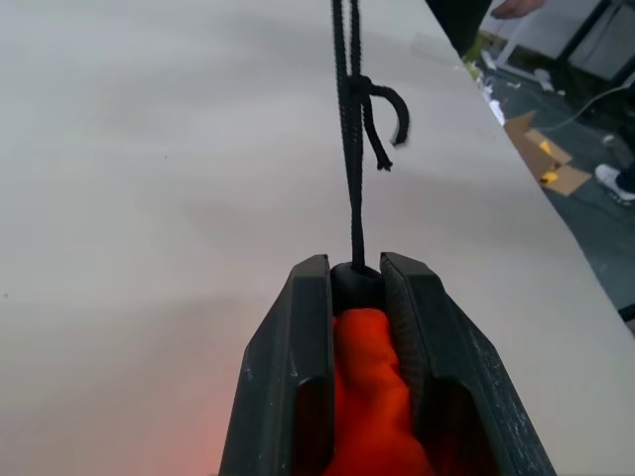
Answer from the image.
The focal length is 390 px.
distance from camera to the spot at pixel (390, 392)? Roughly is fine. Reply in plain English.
About 68 millimetres from the camera.
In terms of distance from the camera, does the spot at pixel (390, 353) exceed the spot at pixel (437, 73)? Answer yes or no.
No
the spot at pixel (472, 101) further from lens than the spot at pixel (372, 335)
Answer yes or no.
Yes
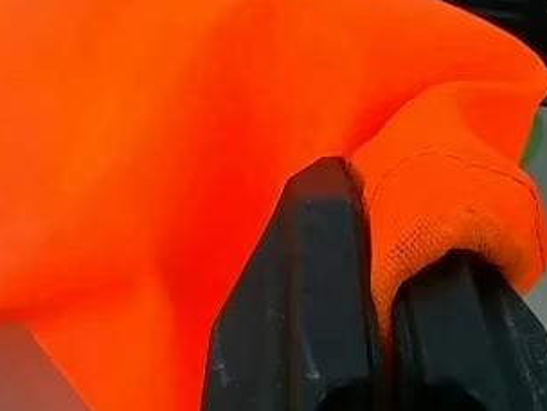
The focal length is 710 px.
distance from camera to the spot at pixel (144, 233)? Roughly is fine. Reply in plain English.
About 121 millimetres from the camera.
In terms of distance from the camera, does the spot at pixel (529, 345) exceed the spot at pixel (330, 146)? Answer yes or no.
No
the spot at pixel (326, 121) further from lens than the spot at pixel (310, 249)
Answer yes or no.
Yes
